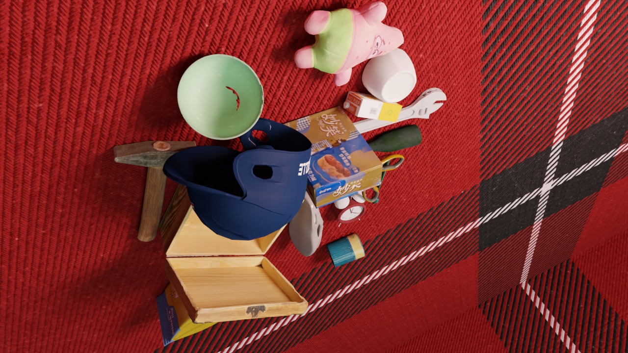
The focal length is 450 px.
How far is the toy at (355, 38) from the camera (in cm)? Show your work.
Edges: (298, 49), (395, 49)
Real size ≈ 18.4 cm
Size in the image = 395 - 298 = 97 px
Distance from the camera = focal length · real size / size in the image = 450 · 18.4 / 97 = 85.4 cm
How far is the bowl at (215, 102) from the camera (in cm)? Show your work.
Edges: (177, 97), (263, 97)
Real size ≈ 15.9 cm
Size in the image = 263 - 177 = 86 px
Distance from the camera = focal length · real size / size in the image = 450 · 15.9 / 86 = 83.2 cm
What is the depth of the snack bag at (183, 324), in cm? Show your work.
Edges: (167, 286), (212, 326)
Real size ≈ 16.9 cm
Size in the image = √((212 - 167)² + (326 - 286)²) = 60 px
Distance from the camera = focal length · real size / size in the image = 450 · 16.9 / 60 = 126.7 cm
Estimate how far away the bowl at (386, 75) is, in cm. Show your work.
Edges: (363, 85), (413, 65)
Real size ≈ 11.7 cm
Size in the image = √((413 - 363)² + (85 - 65)²) = 54 px
Distance from the camera = focal length · real size / size in the image = 450 · 11.7 / 54 = 97.5 cm
